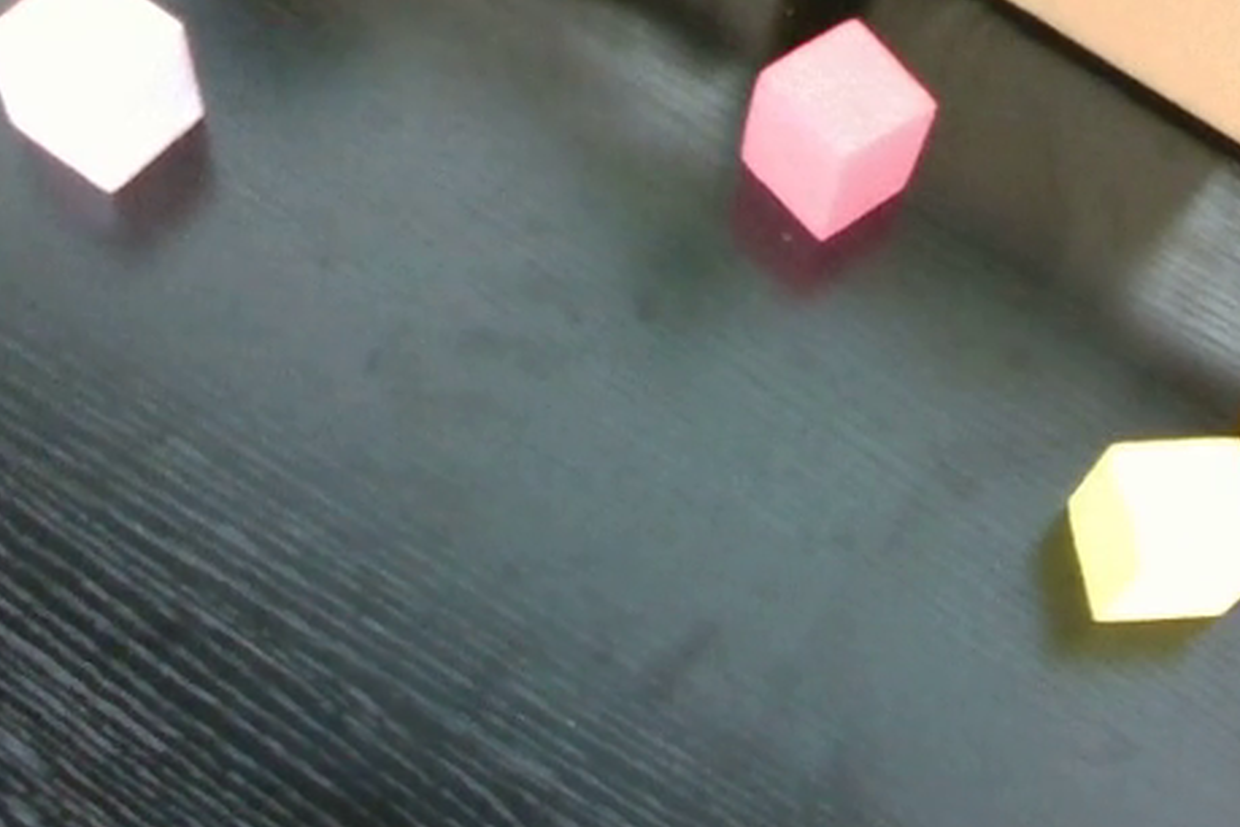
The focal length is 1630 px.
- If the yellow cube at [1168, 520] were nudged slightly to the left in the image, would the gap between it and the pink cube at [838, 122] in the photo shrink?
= yes
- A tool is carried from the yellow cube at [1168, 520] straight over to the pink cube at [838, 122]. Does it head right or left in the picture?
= left
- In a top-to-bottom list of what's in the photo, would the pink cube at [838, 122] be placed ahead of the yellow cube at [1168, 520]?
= yes
